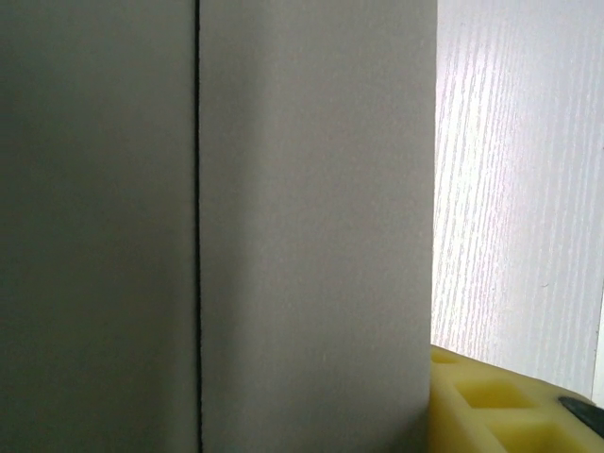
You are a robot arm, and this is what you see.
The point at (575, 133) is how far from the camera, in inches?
7.5 in
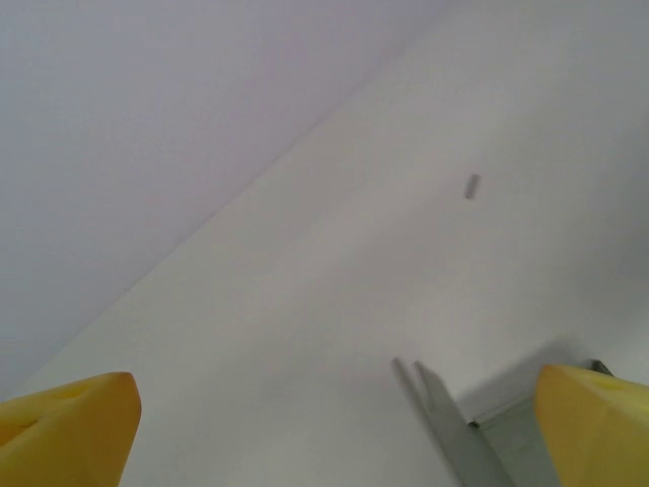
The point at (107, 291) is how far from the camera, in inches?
22.3 in
